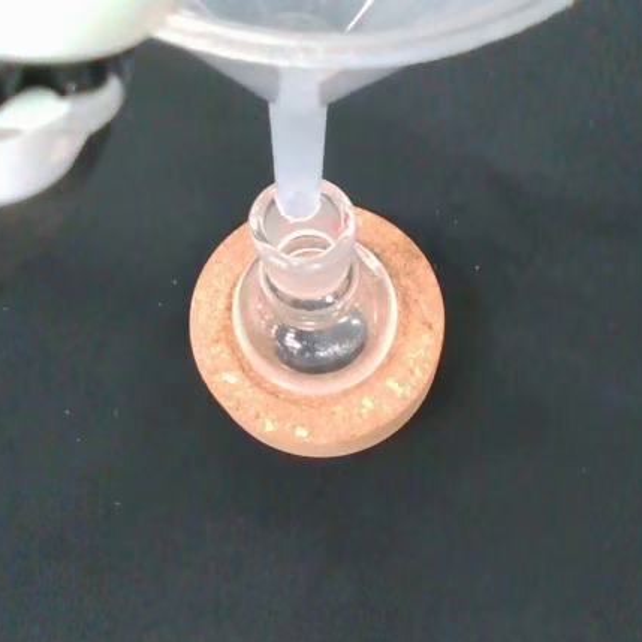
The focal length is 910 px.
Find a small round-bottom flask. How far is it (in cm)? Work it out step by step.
Pixel: (316, 306)
Opposite edges: (236, 293), (391, 284)
Apparent size = √((391 − 236)² + (293 − 284)²) = 155 px
Real size ≈ 4.7 cm
Distance from the camera = focal length × real size / apparent size = 910 × 4.7 / 155 = 27.6 cm
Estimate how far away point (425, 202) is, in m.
0.321
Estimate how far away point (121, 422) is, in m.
0.297
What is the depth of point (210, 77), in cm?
33.1
